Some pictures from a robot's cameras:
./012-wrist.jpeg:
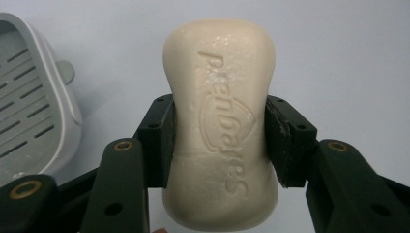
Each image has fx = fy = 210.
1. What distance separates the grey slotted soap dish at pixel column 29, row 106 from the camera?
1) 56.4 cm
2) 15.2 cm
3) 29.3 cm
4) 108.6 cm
2) 15.2 cm
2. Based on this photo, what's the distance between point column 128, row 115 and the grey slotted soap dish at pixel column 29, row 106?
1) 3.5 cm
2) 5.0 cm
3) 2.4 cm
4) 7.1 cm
4) 7.1 cm
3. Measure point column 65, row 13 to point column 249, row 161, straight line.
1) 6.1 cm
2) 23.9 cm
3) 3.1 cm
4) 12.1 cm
2) 23.9 cm
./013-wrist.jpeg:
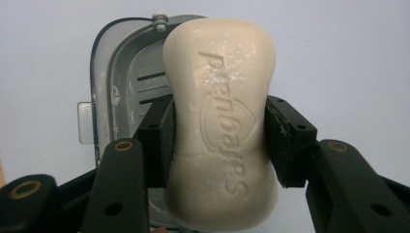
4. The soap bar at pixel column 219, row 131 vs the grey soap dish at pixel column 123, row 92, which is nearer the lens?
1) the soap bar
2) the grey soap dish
1) the soap bar
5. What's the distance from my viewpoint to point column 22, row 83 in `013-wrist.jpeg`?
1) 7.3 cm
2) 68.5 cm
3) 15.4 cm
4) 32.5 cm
3) 15.4 cm
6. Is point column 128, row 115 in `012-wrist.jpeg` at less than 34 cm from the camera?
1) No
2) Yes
2) Yes
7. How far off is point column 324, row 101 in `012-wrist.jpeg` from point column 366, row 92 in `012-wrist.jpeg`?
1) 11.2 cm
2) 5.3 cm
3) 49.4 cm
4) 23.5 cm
2) 5.3 cm
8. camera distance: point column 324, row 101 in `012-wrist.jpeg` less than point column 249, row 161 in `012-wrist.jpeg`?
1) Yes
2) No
2) No
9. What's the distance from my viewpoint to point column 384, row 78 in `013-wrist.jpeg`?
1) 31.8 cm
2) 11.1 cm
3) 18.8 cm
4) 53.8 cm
3) 18.8 cm
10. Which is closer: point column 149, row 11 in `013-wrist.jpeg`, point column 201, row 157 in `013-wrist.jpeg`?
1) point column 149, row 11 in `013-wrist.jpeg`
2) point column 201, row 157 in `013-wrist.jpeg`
2) point column 201, row 157 in `013-wrist.jpeg`
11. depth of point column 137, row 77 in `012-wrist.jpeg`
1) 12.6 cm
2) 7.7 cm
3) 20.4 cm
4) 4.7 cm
3) 20.4 cm
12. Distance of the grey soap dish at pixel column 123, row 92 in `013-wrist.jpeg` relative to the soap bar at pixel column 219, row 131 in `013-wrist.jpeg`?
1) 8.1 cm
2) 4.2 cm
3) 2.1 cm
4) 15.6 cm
1) 8.1 cm
